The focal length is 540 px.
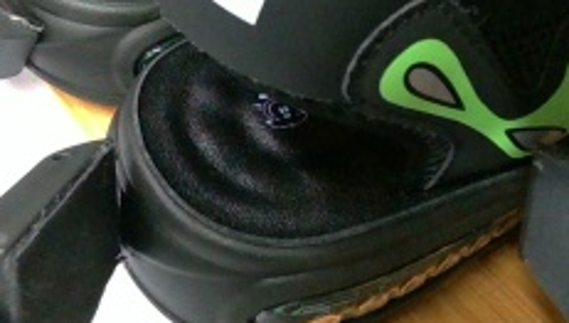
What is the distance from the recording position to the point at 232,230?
9.8 cm

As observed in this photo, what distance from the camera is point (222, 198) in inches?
3.99

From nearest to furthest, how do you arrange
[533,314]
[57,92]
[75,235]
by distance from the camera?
[75,235] → [533,314] → [57,92]

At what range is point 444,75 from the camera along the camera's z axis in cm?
8.7

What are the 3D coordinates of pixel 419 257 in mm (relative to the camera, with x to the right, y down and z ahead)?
(26, 18, 104)

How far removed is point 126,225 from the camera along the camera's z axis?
91 millimetres

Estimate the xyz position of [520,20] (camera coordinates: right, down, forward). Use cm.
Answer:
(3.9, -2.3, 8.7)

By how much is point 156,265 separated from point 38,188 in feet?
0.077

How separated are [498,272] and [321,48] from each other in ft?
0.249

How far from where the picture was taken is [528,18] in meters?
0.087

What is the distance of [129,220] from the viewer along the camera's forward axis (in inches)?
3.55

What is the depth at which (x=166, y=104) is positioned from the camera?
11.3 cm

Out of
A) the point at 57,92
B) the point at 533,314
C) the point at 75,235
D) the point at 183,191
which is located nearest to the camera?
the point at 75,235

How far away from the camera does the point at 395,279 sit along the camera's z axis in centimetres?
11.0

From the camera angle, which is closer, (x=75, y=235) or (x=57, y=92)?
(x=75, y=235)

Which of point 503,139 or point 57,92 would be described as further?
point 57,92

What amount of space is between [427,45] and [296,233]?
0.040 metres

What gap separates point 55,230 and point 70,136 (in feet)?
0.309

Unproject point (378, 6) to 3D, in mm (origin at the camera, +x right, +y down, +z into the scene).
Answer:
(14, -23, 77)

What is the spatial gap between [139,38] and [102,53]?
13 mm

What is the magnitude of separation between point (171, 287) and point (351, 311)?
0.041 meters

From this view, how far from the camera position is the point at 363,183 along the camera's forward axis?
10.4cm
